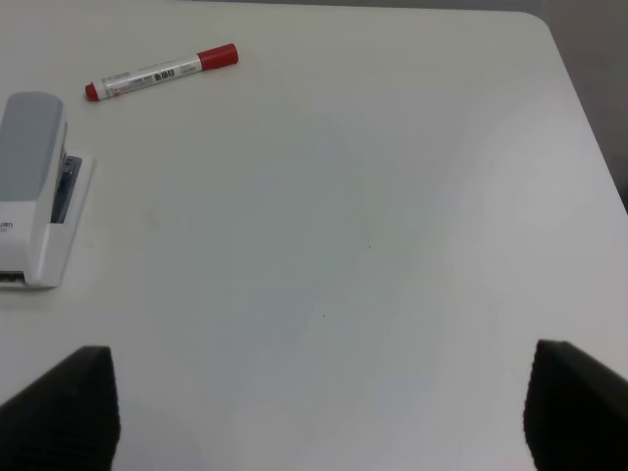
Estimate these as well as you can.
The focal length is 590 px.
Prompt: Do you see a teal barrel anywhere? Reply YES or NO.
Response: NO

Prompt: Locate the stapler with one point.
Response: [34, 185]

